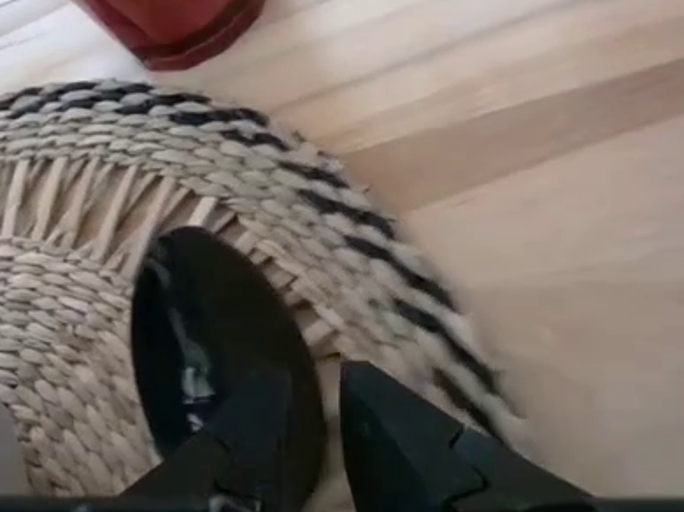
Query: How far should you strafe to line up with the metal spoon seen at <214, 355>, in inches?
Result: 0.8 inches left
